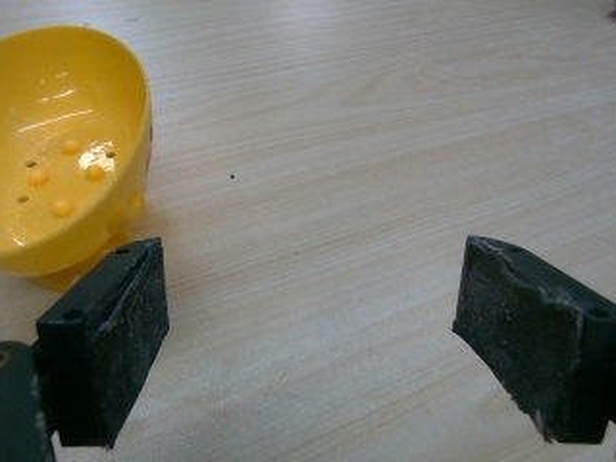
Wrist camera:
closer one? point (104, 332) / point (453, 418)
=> Point (104, 332)
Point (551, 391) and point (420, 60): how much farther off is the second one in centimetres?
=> 24 centimeters
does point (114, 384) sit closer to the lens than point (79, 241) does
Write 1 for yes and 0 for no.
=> 1
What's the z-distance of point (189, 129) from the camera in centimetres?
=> 23 centimeters
